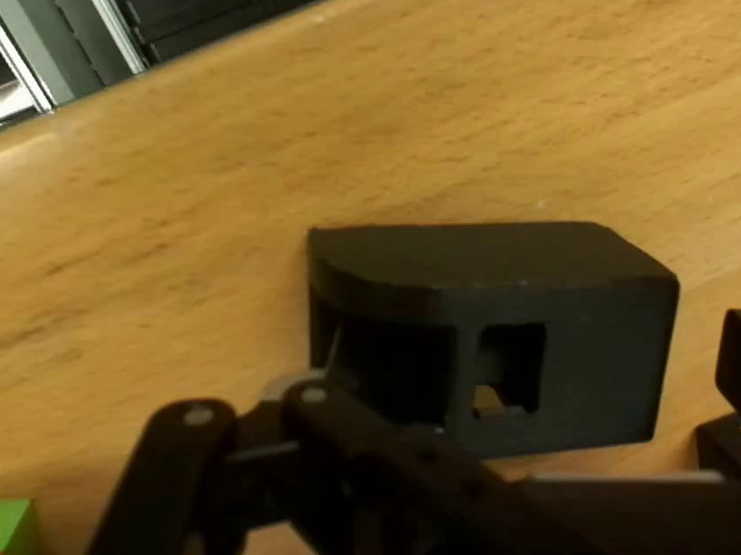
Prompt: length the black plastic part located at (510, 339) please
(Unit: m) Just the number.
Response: 0.086

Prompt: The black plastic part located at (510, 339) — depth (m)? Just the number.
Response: 0.152

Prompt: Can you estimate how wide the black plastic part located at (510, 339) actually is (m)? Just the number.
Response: 0.058

